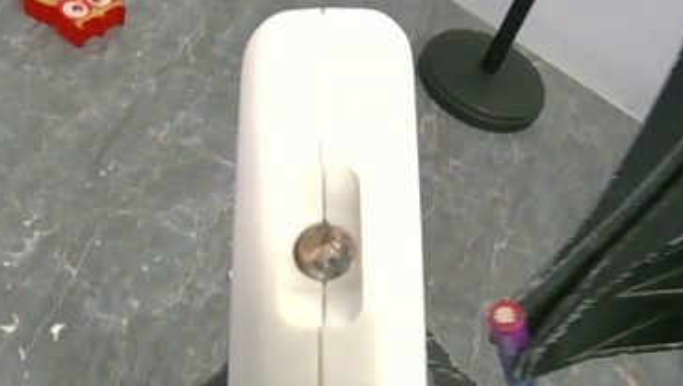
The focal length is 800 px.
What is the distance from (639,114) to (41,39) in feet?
1.839

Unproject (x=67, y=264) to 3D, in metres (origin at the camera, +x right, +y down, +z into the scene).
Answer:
(-0.161, 0.043, 0.473)

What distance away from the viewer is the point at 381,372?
69 millimetres

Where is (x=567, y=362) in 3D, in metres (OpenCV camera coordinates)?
(0.070, 0.053, 0.246)

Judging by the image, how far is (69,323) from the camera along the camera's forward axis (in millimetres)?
449

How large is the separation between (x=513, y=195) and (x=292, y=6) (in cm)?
25.0

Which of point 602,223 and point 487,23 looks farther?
point 487,23

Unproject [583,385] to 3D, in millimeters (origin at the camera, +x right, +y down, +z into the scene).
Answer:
(162, 129, 528)

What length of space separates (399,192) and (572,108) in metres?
0.687

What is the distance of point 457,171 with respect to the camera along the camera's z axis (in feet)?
2.048

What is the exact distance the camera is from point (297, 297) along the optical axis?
6.9 cm

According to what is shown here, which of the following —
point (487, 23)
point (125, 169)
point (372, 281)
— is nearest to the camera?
point (372, 281)

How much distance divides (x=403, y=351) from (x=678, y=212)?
0.185 m

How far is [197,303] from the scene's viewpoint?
48.3 centimetres

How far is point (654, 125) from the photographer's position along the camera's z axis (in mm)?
243

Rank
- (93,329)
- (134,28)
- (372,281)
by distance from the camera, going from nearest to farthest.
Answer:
1. (372,281)
2. (93,329)
3. (134,28)

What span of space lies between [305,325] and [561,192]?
0.605 meters

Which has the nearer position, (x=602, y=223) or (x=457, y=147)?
(x=602, y=223)

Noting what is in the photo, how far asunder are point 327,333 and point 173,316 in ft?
1.376

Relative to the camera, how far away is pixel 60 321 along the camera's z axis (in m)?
0.449

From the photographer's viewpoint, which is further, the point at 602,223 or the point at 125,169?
the point at 125,169

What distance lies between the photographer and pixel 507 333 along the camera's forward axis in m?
0.236

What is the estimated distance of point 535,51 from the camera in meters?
0.838
